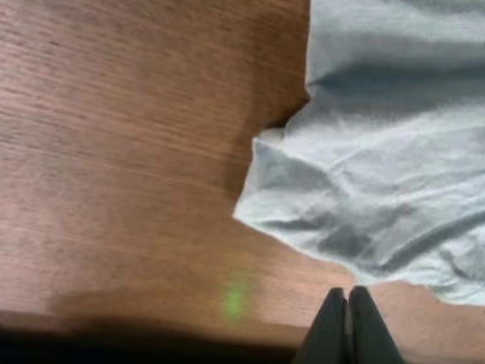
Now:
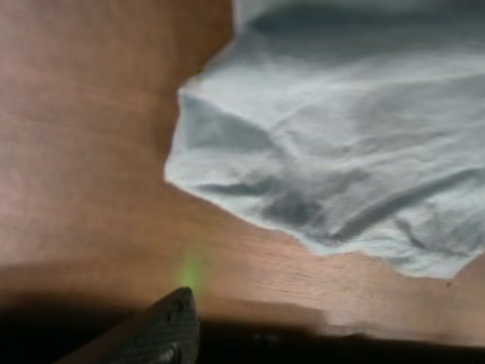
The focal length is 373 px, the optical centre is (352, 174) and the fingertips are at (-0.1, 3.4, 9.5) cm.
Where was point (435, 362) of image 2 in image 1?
out of view
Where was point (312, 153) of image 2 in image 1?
[365, 191]
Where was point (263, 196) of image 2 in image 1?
[320, 230]
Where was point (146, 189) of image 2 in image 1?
[213, 224]
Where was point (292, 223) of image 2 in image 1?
[345, 255]
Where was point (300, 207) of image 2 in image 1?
[352, 240]
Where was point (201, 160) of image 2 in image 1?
[268, 200]
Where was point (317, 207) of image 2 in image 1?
[368, 240]
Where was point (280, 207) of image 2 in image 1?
[335, 240]
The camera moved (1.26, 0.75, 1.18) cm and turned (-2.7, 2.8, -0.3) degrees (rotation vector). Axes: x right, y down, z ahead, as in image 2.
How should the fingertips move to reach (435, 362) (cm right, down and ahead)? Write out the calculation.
In image 1: out of view, so can't triangulate
Estimated depth ≈ 29.6 cm
Right of the camera = (x − centre x) × depth / focal length = (435 − 352) × 29.6 / 373 = 6.6 cm
Down from the camera = (y − centre y) × depth / focal length = (362 − 174) × 29.6 / 373 = 14.9 cm
Offset = (right, down, depth) − fingertips = (6.6, 14.9, 29.6) − (-0.1, 3.4, 9.5) = (6.7, 11.5, 20.1) cm
Between the fingers? no
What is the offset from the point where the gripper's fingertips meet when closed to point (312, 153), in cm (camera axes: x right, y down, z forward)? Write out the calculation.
In image 1: (365, 191)
Lens distortion: small
Corrected for the turn = (365, 191) rotated by (2.7, -2.8, 0.3) degrees = (347, 173)
Parallax in x = 347 − 312 = 35 px
Pixels from centre = 347 − 352 = -5 px
Depth = (focal length × move right − pixels from centre × move ahead) / parallax = (373 × 1.26 − (-5) × 1.18) / 35 = (469.98 − (-5.9)) / 35 = 475.88 / 35 = 13.6 cm
Right of the camera = (x − centre x) × depth / focal length = (312 − 352) × 13.6 / 373 = -1.5 cm
Down from the camera = (y − centre y) × depth / focal length = (153 − 174) × 13.6 / 373 = -0.8 cm
Offset = (right, down, depth) − fingertips = (-1.5, -0.8, 13.6) − (-0.1, 3.4, 9.5) = (-1.4, -4.2, 4.1) cm
Between the fingers? no
